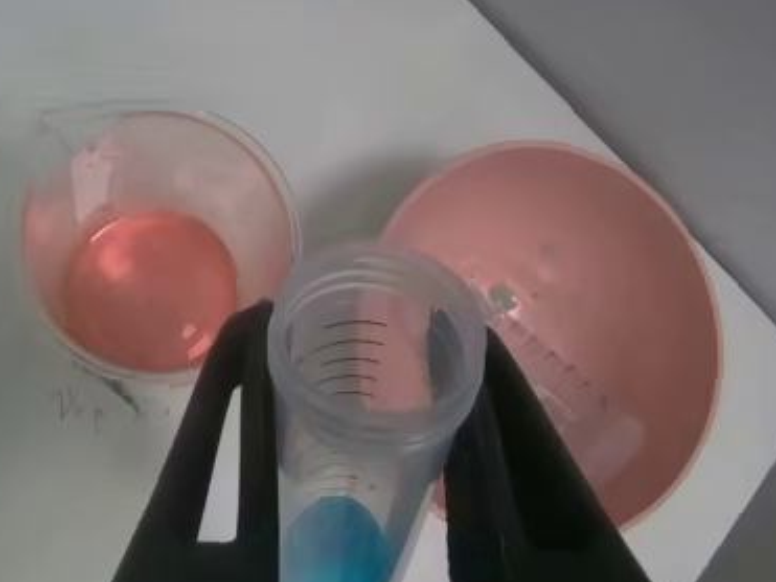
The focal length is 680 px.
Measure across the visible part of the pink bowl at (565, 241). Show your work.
Actual size ≈ 14.2 cm
Edges: (472, 154), (701, 439)
Apparent size = √((701 - 472)² + (439 - 154)²) = 366 px
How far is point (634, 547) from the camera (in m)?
0.34
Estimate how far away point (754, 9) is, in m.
0.25
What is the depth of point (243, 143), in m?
0.30
